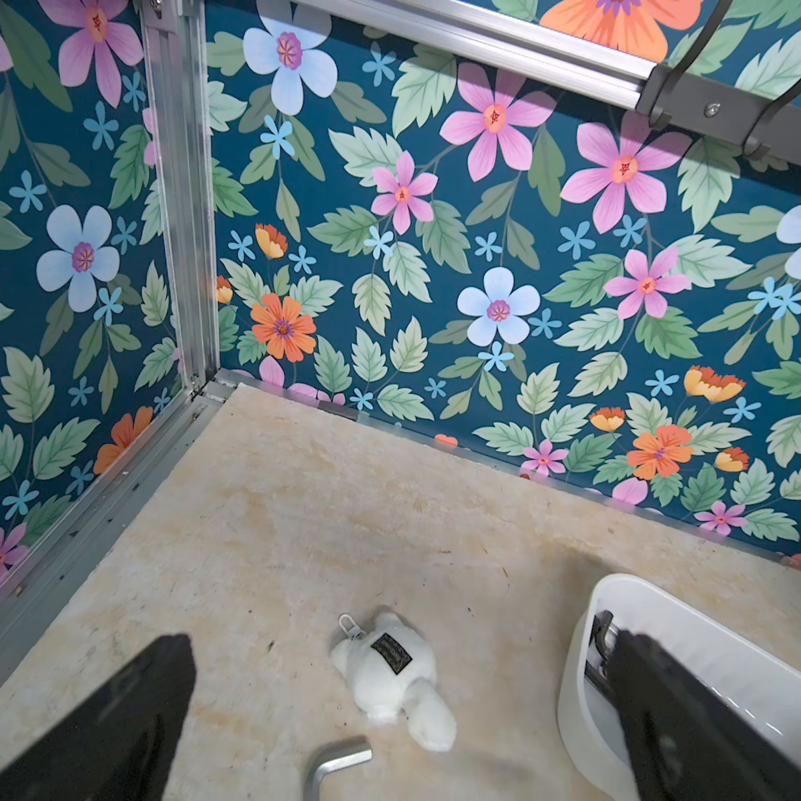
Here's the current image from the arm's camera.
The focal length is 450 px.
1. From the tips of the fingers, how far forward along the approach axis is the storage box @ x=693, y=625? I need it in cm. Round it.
About 22 centimeters
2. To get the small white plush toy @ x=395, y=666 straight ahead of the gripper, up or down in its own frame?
Down
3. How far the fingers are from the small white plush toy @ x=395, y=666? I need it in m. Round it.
About 0.28 meters
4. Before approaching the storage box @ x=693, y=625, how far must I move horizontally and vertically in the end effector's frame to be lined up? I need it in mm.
257 millimeters right / 266 millimeters down
